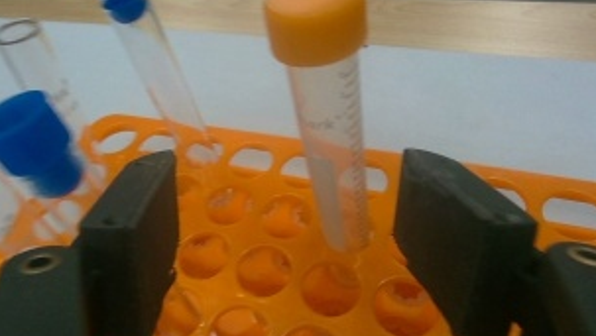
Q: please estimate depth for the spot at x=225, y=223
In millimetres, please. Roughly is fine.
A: 157
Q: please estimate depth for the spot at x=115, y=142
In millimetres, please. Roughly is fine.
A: 206
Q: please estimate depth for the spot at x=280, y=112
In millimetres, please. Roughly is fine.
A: 265
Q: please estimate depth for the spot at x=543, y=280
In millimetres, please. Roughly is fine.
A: 68
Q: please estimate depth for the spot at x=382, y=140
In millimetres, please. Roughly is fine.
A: 241
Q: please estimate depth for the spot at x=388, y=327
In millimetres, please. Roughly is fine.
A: 128
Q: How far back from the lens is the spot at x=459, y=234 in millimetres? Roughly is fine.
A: 78
